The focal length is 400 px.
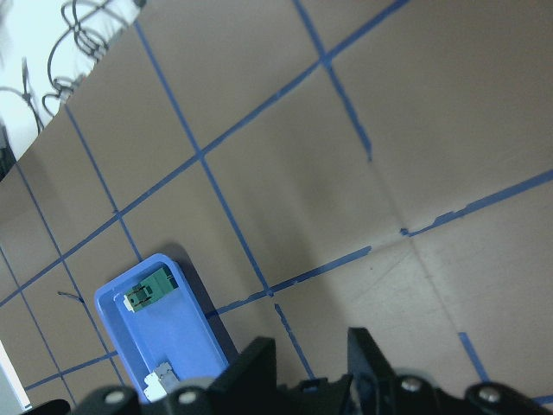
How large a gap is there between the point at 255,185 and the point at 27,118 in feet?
2.190

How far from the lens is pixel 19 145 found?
37.96 inches

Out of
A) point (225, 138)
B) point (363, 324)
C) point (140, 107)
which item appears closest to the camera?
point (363, 324)

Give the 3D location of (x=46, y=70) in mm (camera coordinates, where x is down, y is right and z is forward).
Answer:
(-295, -499, 861)

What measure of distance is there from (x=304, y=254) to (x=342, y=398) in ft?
1.494

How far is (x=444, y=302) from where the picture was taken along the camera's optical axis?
1.616 feet

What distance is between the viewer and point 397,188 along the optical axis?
19.32 inches

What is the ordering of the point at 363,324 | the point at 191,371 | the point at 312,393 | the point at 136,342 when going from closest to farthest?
the point at 312,393
the point at 363,324
the point at 191,371
the point at 136,342

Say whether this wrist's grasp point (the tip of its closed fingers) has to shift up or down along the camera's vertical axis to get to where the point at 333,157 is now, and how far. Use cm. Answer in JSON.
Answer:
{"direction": "up", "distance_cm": 12.2}

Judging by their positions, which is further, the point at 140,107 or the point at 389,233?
the point at 140,107

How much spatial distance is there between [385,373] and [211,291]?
23.07 inches

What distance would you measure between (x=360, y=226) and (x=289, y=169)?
0.125 metres

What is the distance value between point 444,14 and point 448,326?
361 mm

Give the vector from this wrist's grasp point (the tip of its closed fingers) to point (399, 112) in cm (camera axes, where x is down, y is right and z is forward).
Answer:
(-16.9, 13.0, 31.0)

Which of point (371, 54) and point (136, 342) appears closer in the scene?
point (371, 54)

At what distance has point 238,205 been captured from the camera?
613 millimetres

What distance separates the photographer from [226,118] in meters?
0.589

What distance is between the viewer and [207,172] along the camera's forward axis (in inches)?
24.75

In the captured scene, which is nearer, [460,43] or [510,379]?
[460,43]

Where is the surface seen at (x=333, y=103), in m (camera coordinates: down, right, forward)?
(-0.131, 0.070, 0.506)

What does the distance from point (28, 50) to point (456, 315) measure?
0.991m

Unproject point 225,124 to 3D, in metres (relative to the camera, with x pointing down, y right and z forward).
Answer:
(-0.123, -0.077, 0.593)

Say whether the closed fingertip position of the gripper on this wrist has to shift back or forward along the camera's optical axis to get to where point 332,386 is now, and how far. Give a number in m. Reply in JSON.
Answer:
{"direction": "back", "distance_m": 0.031}

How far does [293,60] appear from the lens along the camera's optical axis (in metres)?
0.520

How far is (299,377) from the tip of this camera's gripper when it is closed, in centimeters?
51.1

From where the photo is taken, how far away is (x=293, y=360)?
62.5 cm

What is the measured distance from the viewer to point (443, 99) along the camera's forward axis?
445 mm
